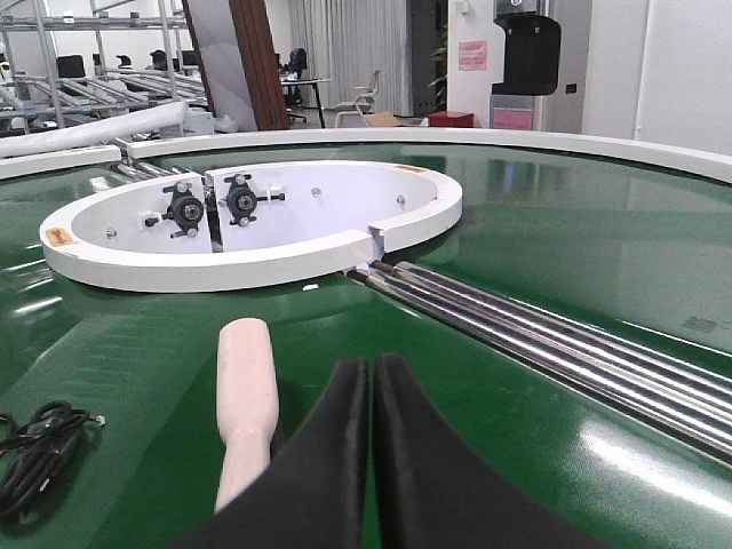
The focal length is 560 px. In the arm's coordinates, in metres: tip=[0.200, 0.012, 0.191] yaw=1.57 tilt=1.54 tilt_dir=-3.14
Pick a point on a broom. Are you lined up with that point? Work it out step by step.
Broom: pixel (246, 389)
Where the gripper would land if lowered straight down: below the picture
Gap right in the picture ≈ -0.078 m
Gap up in the picture ≈ 0.197 m
Picture right, in the arm's axes = (cos(yaw), sin(yaw)) = (cos(1.57), sin(1.57)) = (0.001, 1.000)
Picture up, in the arm's axes = (-sin(yaw), cos(yaw)) = (-1.000, 0.001)
Move = gap right × picture right + gap up × picture up = -0.078 × (0.001, 1.000) + 0.197 × (-1.000, 0.001) = (-0.197, -0.078) m
Goal = tip + move = (0.200, 0.012) + (-0.197, -0.078) = (0.003, -0.066) m
Length of the move = √((-0.197)² + (-0.078)²) = 0.212 m
Lined up (within 0.02 m)? 0.212 ≥ 0.02, so no
